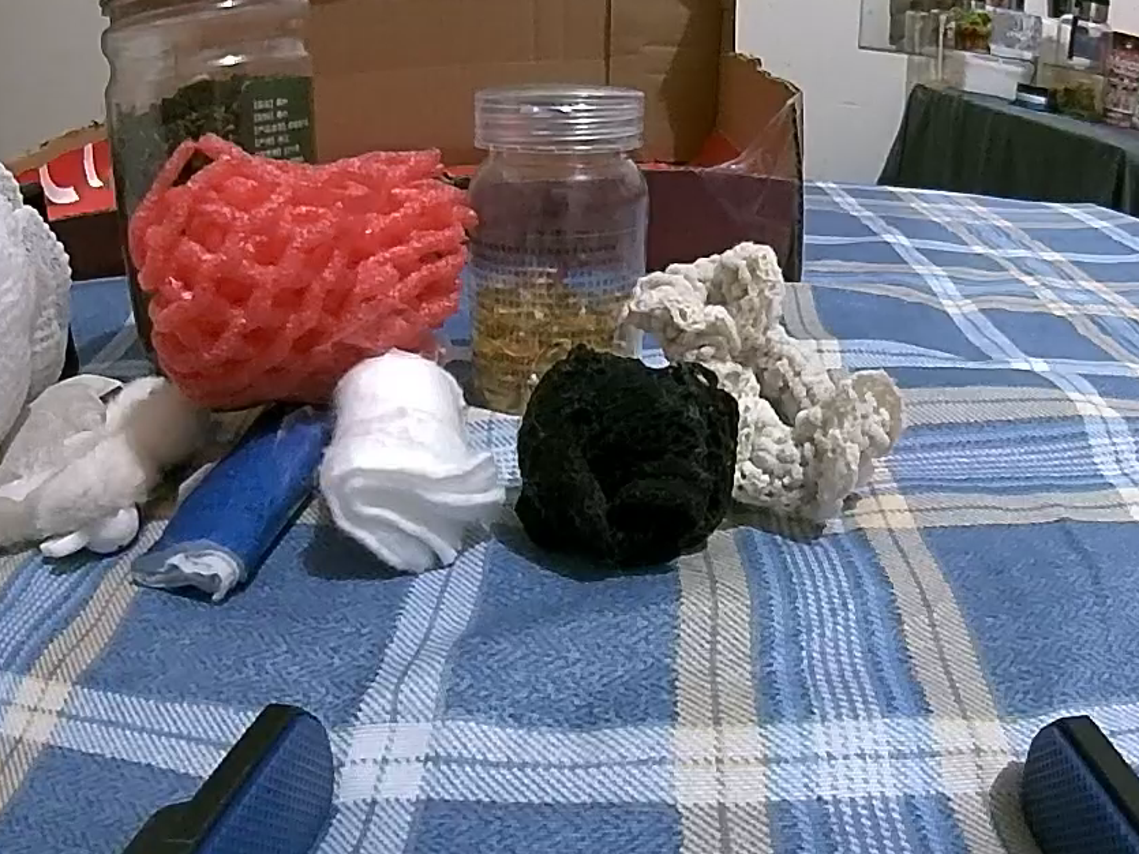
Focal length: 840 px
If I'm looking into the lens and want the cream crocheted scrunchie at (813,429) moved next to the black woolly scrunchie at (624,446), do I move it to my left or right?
Right.
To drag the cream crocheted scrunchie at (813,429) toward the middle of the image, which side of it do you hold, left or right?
Left.
